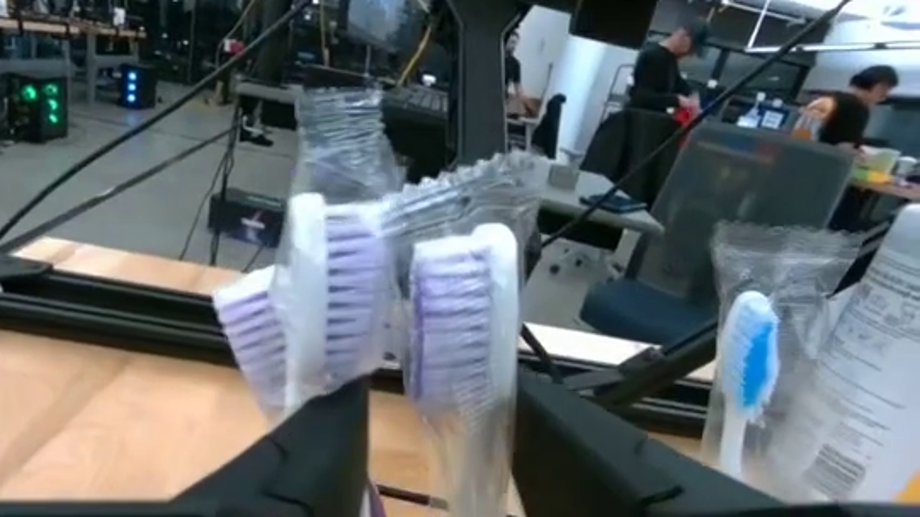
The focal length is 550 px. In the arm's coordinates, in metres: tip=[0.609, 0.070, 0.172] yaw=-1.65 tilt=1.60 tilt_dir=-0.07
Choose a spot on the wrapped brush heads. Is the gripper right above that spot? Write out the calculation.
Wrapped brush heads: pixel (465, 323)
Where the gripper would land: below the picture
Offset right in the picture ≈ 0.002 m
Offset up in the picture ≈ -0.009 m, after correcting for the viewing angle (in raw pixels, the point is above the landing spot)
Picture right, in the arm's axes = (cos(yaw), sin(yaw)) = (cos(-1.65), sin(-1.65)) = (-0.079, -0.997)
Picture up, in the arm's axes = (-sin(yaw), cos(yaw)) = (0.997, -0.079)
Move = offset right · picture right + offset up · picture up = 0.002 · (-0.079, -0.997) + (-0.009) · (0.997, -0.079) = (-0.009, -0.001) m
Goal = tip + move = (0.609, 0.070) + (-0.009, -0.001) = (0.600, 0.069) m
Distance to move = √((-0.009)² + (-0.001)²) = 0.009 m
Lined up (within 0.02 m)? 0.009 < 0.02, so yes
